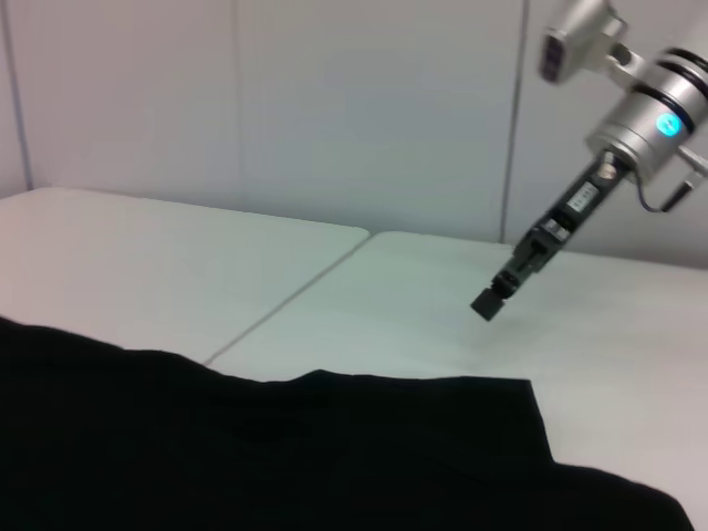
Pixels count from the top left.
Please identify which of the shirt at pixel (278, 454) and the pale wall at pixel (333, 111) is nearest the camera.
The shirt
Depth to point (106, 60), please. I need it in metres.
0.965 meters
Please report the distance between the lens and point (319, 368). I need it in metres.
0.552 meters
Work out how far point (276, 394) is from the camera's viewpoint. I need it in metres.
0.504 meters
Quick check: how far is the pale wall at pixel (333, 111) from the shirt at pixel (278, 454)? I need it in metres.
0.537 meters
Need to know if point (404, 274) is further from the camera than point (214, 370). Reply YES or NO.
YES
